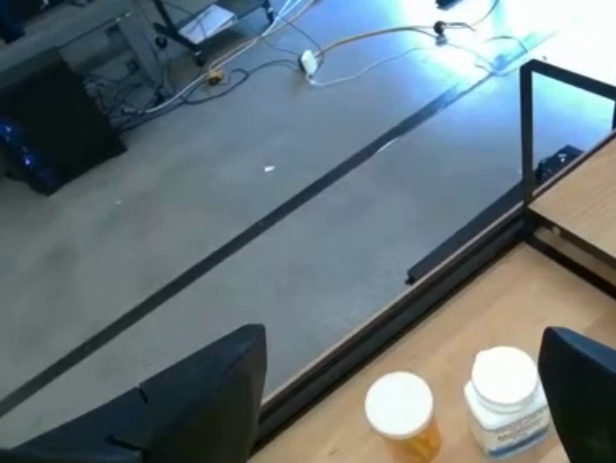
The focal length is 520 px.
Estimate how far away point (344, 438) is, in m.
0.403
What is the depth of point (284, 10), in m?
3.085
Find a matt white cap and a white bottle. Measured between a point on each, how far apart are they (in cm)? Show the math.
Matt white cap: pixel (400, 398), depth ≈ 34.0 cm
White bottle: pixel (503, 390), depth ≈ 30.9 cm
Gap across the image ≈ 6.0 cm
Depth gap = 34.0 − 30.9 = 3.1 cm
Total distance = √(gap across the image² + depth gap²) = √(6.0² + 3.1²) = 6.8 cm
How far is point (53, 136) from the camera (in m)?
2.261
